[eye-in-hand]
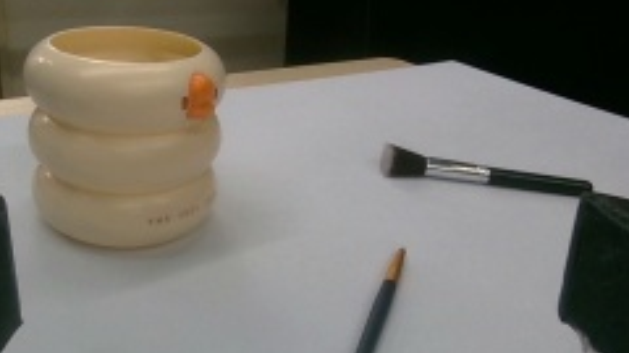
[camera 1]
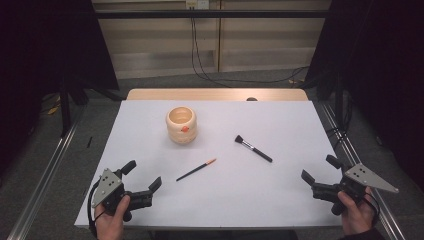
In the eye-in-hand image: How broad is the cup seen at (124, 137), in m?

Approximately 0.095 m.

